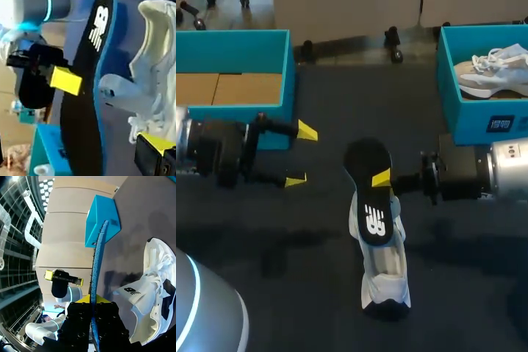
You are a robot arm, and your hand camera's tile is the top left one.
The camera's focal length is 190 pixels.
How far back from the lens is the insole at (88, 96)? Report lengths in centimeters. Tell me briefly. The z-distance from the camera to the insole at (88, 96) is 20.0 cm.
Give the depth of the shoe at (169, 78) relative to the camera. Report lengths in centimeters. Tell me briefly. The distance from the camera to the shoe at (169, 78) is 25.0 cm.
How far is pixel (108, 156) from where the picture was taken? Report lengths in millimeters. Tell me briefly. Pixel (108, 156) is at a depth of 512 mm.
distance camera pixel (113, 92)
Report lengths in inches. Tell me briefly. The z-distance from the camera to pixel (113, 92) is 11.0 in.
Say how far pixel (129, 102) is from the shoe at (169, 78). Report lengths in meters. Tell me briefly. The vector from pixel (129, 102) to the shoe at (169, 78) has a length of 0.067 m.
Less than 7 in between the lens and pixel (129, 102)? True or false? false
